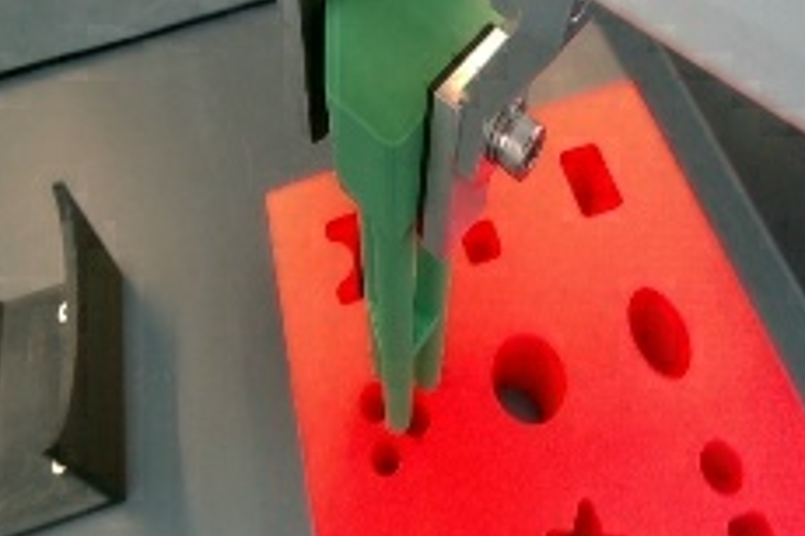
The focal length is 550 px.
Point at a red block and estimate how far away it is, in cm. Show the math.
Position in the image: (656, 450)
Endpoints: (301, 448), (786, 376)
Size in pixels = sqrt((786 - 301)^2 + (448 - 376)^2) = 490 px
True size: about 23.1 cm
Depth = focal length * true size / size in pixels = 550 * 23.1 / 490 = 25.9 cm
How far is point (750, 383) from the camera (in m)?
0.256
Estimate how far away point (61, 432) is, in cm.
25.5
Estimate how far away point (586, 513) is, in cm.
24.6
